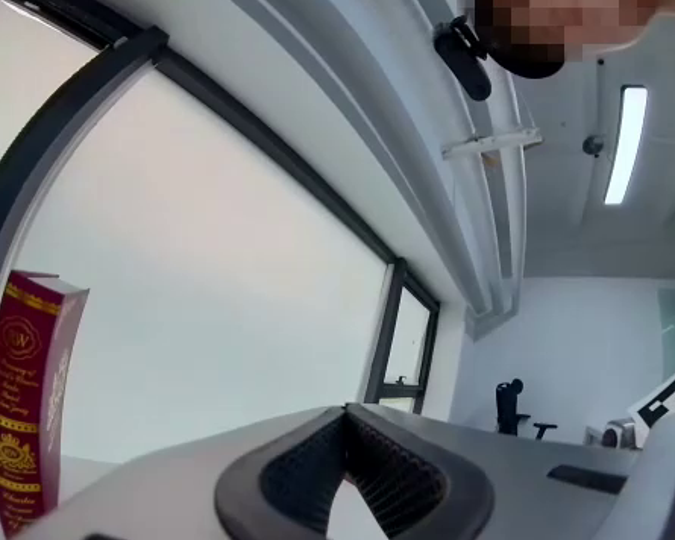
How far from the camera would you say the point at (423, 291) is (cm)? Roughly is fine. Write numbers in words.
One hundred eighty-two centimetres.
What's the camera's distance to the point at (191, 207) (cm)? Roughly is fine. Write numbers in words.
Sixty-five centimetres.
Which is at a greater distance from the camera, the point at (332, 178) or the point at (507, 310)?
The point at (507, 310).
Quick one: depth of the point at (354, 169) (cm)? Roughly is fine. Write numbers in words.
Ninety-two centimetres.
